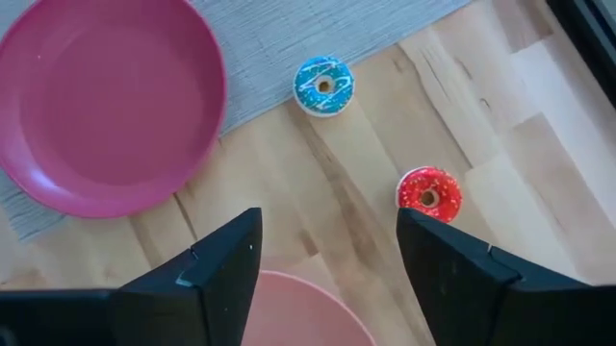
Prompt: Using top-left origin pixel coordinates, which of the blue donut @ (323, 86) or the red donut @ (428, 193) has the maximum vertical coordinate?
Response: The red donut.

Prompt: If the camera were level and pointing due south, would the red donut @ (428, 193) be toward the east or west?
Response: West.

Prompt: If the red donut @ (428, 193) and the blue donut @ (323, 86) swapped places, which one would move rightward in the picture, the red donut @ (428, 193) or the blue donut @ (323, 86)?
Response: The blue donut.

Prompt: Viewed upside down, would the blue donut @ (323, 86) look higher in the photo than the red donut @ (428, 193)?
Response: No.

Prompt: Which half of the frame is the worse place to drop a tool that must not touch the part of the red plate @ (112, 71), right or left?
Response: Left.

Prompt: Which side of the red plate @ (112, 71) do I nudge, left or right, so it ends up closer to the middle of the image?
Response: Left.

